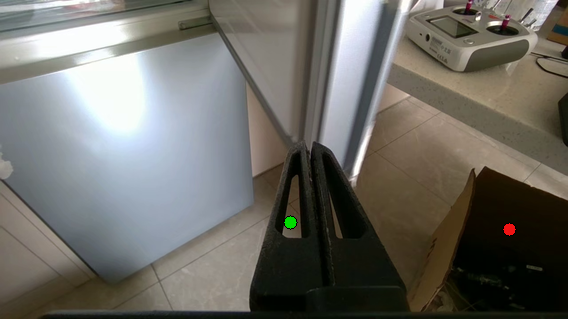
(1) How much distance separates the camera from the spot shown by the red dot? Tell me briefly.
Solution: Roughly 102.8 cm from the viewpoint.
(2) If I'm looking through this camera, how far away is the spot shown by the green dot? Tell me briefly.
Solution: 118.6 cm from the camera.
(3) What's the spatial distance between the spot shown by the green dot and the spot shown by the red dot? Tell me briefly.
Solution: Around 80.7 cm, point to point.
